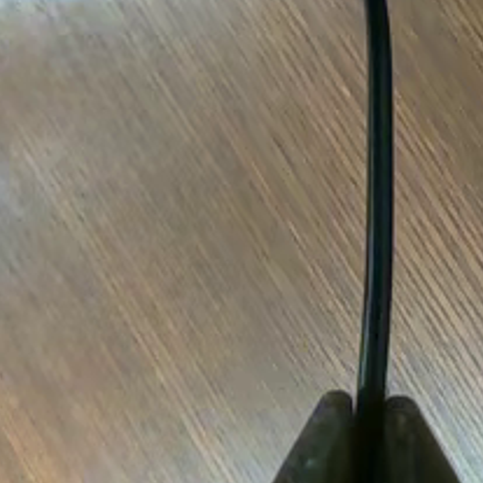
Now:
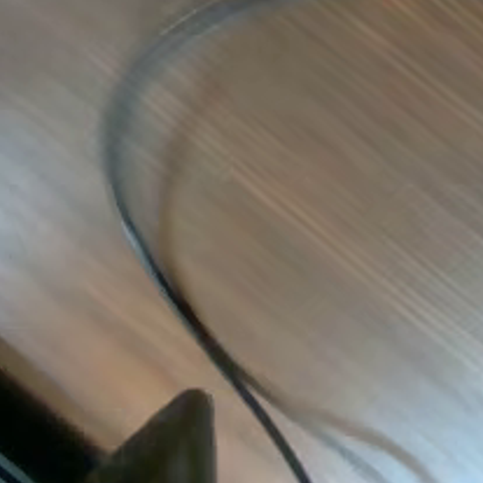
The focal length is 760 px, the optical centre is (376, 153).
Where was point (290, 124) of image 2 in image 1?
[251, 405]
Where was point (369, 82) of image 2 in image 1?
hidden
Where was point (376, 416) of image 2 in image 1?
out of view
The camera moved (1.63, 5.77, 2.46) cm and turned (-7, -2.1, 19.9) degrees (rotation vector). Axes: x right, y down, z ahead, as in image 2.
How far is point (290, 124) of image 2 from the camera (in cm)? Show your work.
In image 1: (251, 405)
Lens distortion: small
Without the rotation = (251, 405) rotated by (7, 2.1, -19.9) degrees = (357, 328)
Disparity in y = 328 − 124 = 204 px
Pixels from centre = 328 − 153 = 175 px
Depth = (focal length × move down − pixels from centre × move ahead) / disparity = (760 × 5.77 − 175 × 2.46) / 204 = (4385.2 − 430.5) / 204 = 3954.7 / 204 = 19.4 cm
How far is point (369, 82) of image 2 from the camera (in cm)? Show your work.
In image 1: hidden, so can't triangulate
Depth by eye ≈ 18.1 cm
